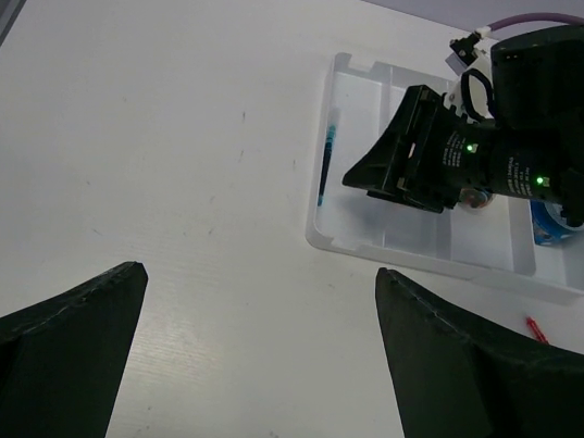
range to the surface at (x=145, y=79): 51.7 centimetres.
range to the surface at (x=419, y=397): 10.5 centimetres.
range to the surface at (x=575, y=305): 52.7 centimetres.
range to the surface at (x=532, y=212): 52.5 centimetres.
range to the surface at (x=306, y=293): 45.7 centimetres.
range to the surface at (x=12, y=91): 47.1 centimetres.
